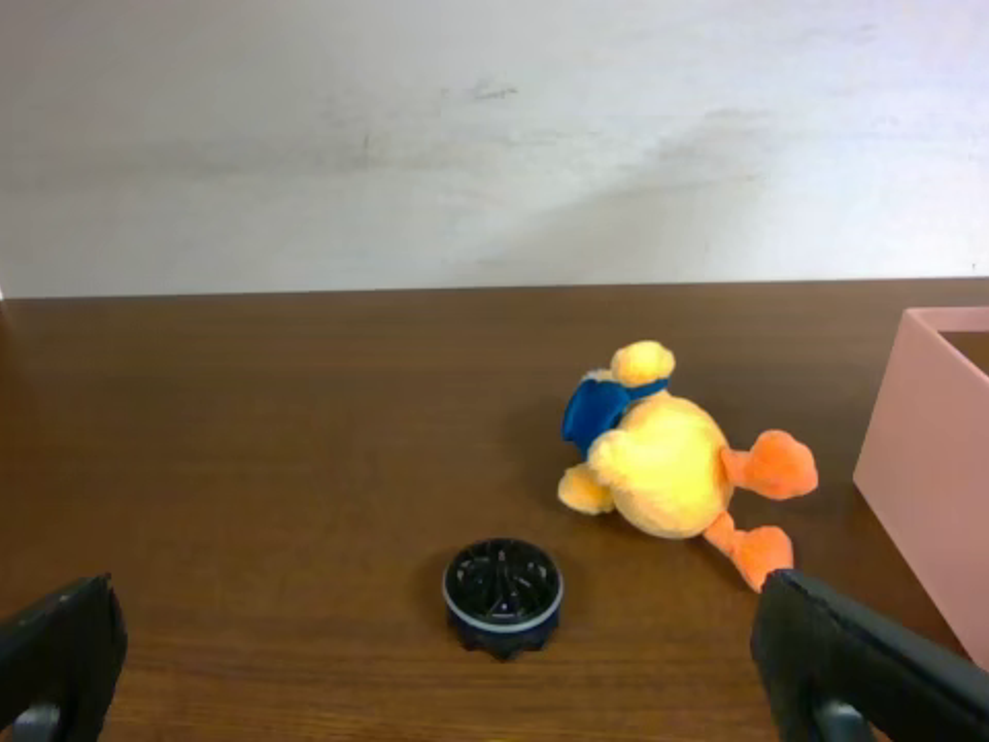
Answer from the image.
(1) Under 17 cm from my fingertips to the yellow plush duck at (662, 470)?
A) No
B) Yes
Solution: A) No
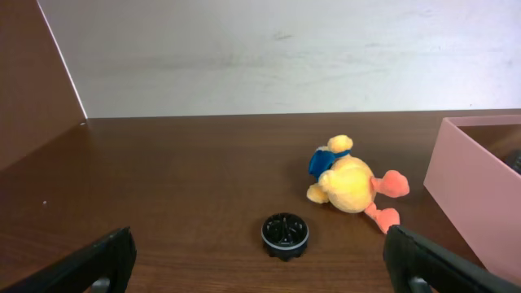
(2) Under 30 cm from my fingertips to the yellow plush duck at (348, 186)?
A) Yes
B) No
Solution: A) Yes
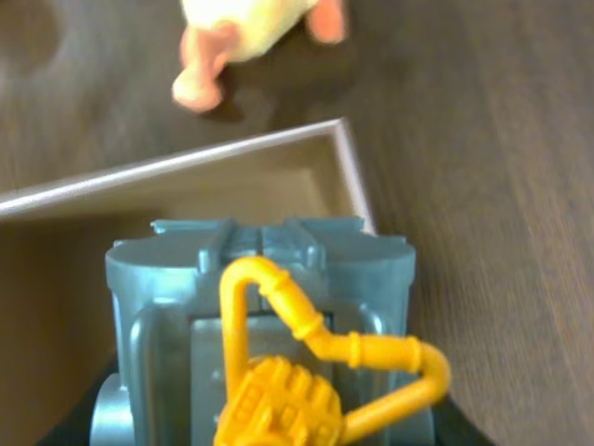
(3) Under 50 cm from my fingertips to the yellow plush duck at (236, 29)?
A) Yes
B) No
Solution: A) Yes
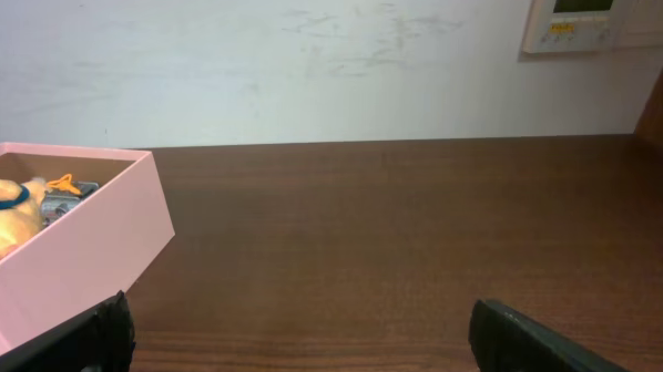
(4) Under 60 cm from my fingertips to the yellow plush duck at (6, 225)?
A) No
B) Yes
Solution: B) Yes
